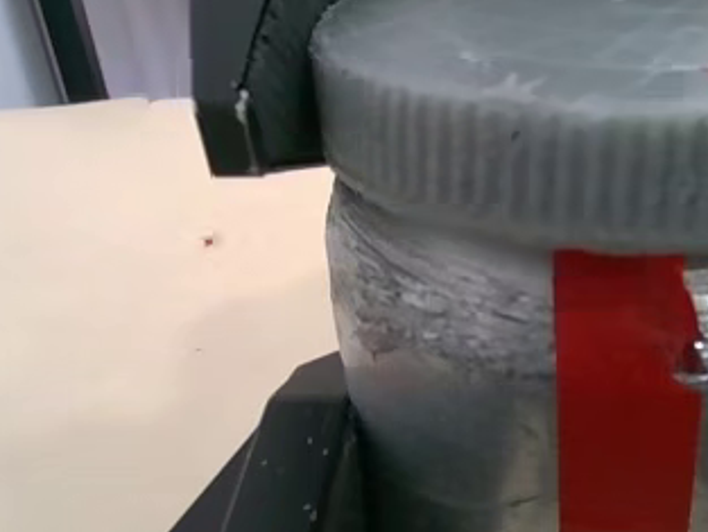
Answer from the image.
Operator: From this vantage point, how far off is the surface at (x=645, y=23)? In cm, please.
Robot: ~6.8 cm
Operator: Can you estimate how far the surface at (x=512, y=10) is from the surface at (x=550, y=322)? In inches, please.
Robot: ~1.1 in
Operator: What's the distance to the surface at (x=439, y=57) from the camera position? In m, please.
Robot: ~0.063 m
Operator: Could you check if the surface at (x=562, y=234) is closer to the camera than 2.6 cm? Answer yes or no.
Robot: No
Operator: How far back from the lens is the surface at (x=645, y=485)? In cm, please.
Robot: ~6.1 cm
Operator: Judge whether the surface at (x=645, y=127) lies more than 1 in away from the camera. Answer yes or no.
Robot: Yes
